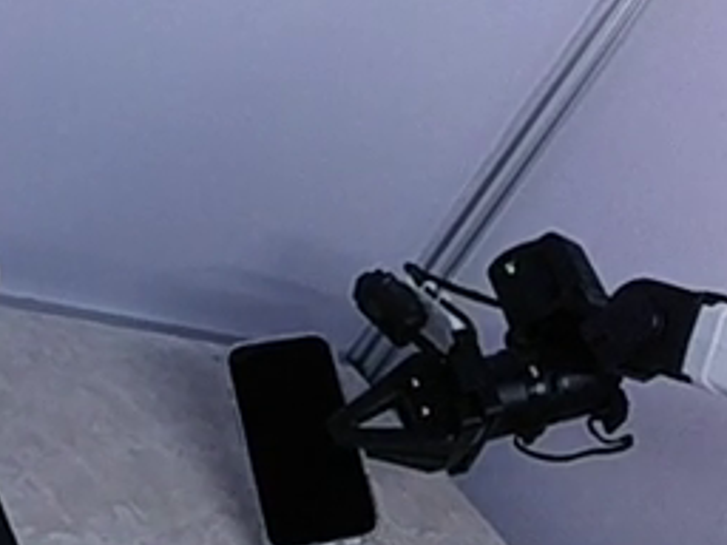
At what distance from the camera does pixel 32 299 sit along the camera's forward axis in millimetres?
735

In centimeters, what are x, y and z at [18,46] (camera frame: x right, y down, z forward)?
(-21.9, -14.8, 60.8)

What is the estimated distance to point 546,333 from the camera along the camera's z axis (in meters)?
0.673

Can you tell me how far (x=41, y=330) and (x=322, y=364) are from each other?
0.199 m

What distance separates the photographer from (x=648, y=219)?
0.902 metres

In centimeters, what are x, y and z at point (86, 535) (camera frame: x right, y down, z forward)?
(-15.0, 14.2, 52.0)

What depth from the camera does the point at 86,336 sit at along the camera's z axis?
27.89 inches

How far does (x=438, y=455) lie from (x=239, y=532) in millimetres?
137

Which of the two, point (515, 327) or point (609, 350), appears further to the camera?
point (515, 327)

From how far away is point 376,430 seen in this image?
64.9cm

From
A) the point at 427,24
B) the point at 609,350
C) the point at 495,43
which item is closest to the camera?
the point at 609,350

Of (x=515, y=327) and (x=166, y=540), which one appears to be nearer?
(x=166, y=540)

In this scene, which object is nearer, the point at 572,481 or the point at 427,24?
the point at 427,24

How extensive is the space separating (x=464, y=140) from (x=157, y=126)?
0.336m

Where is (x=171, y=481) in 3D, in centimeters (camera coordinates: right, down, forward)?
(-12.1, 13.1, 61.7)

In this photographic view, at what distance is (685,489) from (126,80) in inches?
22.35

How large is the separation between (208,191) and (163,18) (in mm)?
166

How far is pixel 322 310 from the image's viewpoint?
963 millimetres

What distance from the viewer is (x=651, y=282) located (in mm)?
642

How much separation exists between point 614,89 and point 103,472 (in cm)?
61.8

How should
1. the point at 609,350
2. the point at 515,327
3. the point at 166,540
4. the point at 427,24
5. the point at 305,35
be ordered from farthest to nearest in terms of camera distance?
the point at 427,24, the point at 305,35, the point at 515,327, the point at 609,350, the point at 166,540

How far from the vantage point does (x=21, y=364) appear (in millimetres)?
623

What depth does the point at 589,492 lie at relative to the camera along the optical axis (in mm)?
886
